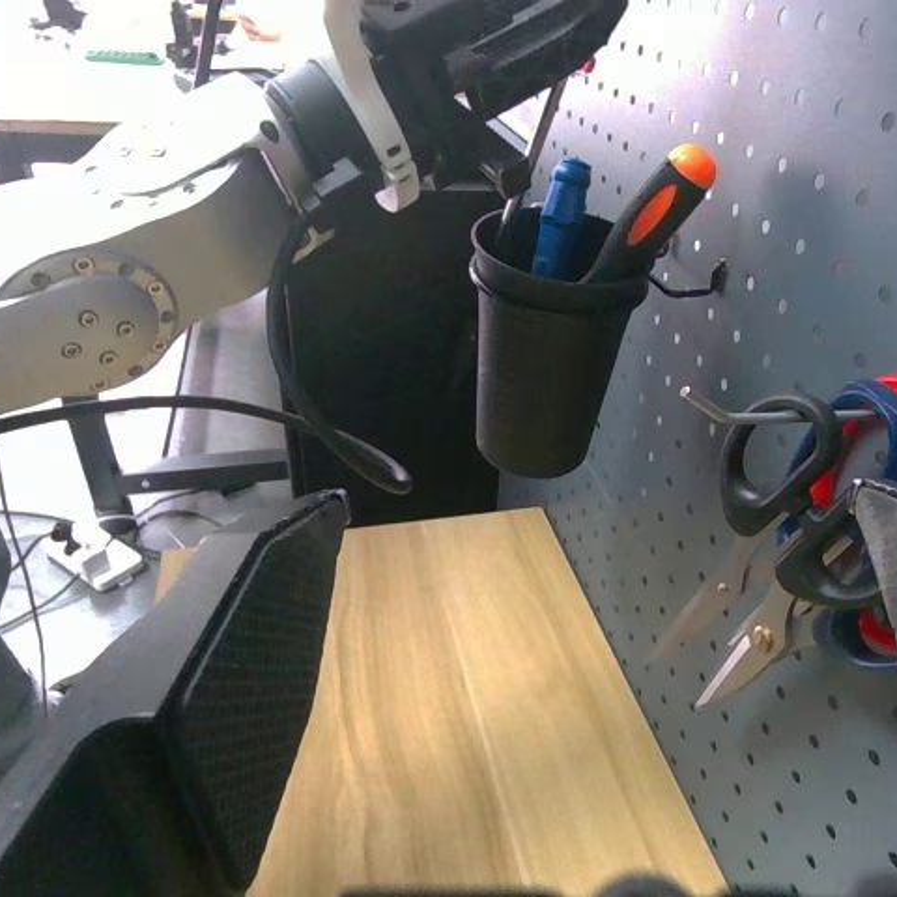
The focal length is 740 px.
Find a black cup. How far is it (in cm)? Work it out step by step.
Pixel: (550, 335)
Opposite edges: (479, 343), (619, 343)
Apparent size = 619 − 479 = 140 px
Real size ≈ 6.6 cm
Distance = focal length × real size ÷ apparent size = 740 × 6.6 ÷ 140 = 34.9 cm
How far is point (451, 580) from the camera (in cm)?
53.5
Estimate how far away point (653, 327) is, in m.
0.393
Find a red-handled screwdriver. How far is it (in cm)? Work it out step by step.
Pixel: (679, 185)
Opposite edges: (629, 203), (672, 236)
Apparent size = √((672 − 629)² + (236 − 203)²) = 54 px
Real size ≈ 2.4 cm
Distance = focal length × real size ÷ apparent size = 740 × 2.4 ÷ 54 = 32.9 cm
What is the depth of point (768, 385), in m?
0.298
